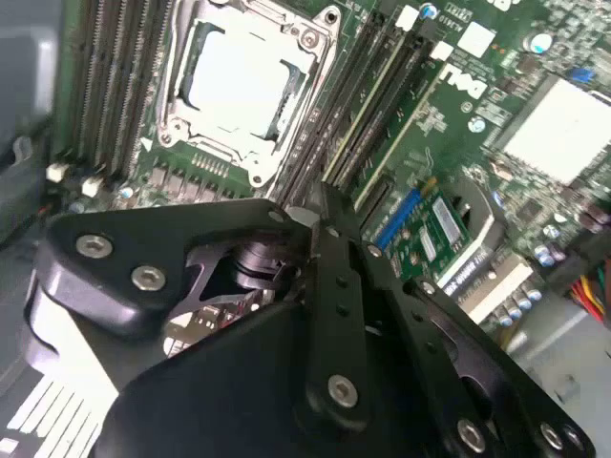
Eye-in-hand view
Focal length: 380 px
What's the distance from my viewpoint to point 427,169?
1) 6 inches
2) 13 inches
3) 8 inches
3
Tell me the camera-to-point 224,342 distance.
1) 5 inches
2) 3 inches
2
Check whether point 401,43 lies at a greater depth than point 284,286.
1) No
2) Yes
2
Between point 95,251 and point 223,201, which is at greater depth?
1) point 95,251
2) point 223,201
2
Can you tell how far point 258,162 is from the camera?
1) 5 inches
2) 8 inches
2
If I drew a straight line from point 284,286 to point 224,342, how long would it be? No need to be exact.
2 inches.
